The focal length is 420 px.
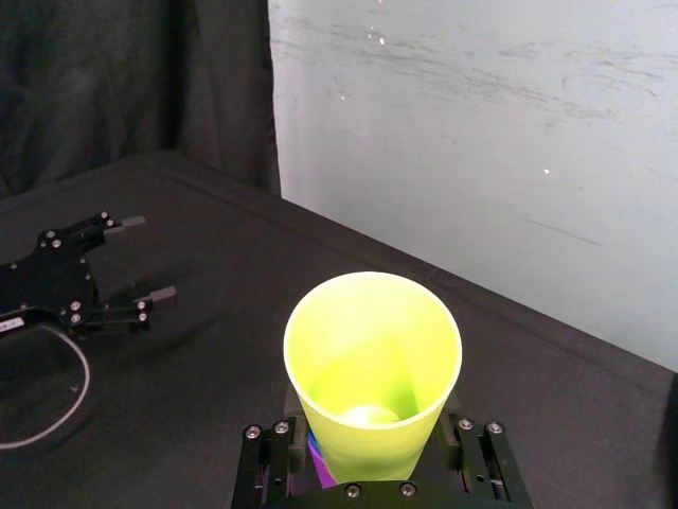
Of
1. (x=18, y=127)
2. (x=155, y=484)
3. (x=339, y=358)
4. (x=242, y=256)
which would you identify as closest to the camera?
(x=339, y=358)

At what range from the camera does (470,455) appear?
14.3 centimetres

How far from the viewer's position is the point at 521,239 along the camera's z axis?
0.713 meters

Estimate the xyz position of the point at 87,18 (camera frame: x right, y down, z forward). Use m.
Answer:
(-0.386, -0.367, 0.624)

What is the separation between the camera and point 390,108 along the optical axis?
761 millimetres

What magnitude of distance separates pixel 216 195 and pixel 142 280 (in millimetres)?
206

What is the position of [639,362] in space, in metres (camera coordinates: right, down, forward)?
(0.288, 0.098, 0.402)

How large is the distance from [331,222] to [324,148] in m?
0.378

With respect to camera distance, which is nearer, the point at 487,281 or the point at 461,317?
the point at 461,317

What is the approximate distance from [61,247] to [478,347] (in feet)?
1.237

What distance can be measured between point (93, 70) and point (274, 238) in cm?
42.2

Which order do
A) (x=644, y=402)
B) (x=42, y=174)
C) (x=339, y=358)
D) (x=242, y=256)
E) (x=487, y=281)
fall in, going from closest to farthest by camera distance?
(x=339, y=358) → (x=644, y=402) → (x=242, y=256) → (x=42, y=174) → (x=487, y=281)

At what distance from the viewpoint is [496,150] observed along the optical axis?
2.194 feet

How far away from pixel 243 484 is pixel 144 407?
0.270 metres

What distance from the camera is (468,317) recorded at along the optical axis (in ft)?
1.469

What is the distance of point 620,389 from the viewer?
37.7 cm

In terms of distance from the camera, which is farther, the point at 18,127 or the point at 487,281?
the point at 487,281

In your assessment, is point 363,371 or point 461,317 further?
point 461,317

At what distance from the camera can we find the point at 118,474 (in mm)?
314

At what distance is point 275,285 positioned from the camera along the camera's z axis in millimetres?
486

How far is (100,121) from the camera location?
69.7cm

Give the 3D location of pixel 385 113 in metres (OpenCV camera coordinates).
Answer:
(0.078, -0.274, 0.775)

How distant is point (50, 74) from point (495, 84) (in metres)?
0.669
